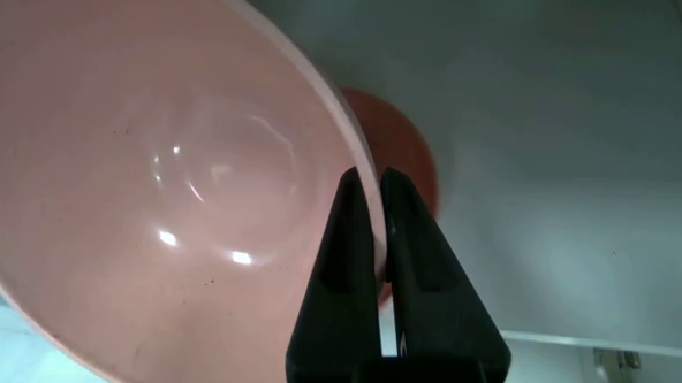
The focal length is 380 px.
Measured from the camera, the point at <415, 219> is 9.7 cm away.
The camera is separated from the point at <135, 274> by 16.5 cm.
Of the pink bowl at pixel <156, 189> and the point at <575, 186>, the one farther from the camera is the point at <575, 186>.
